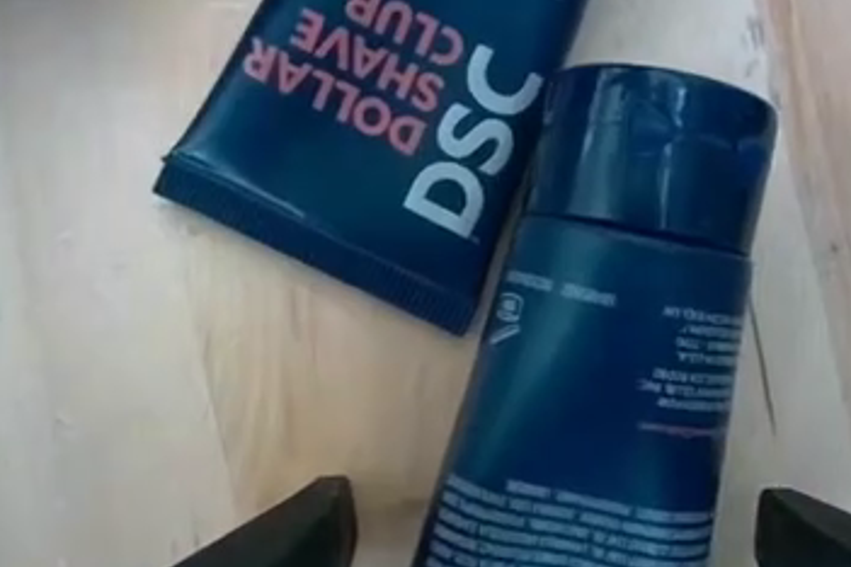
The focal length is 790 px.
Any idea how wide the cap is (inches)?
0.7 inches.
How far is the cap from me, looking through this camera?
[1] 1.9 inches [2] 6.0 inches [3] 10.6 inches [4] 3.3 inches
[4]
